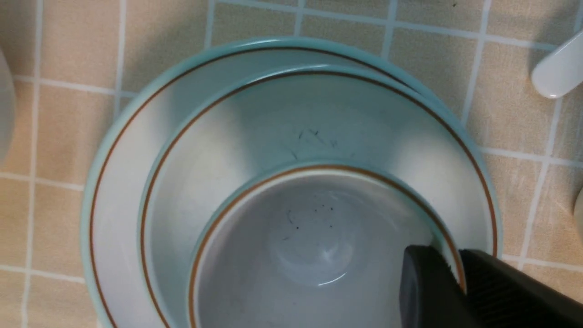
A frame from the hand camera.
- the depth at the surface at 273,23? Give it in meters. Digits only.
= 0.175
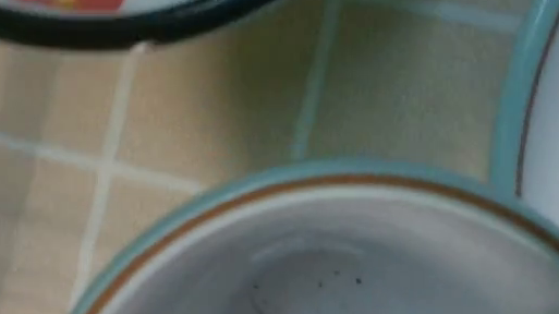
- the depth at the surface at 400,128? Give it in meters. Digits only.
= 0.184
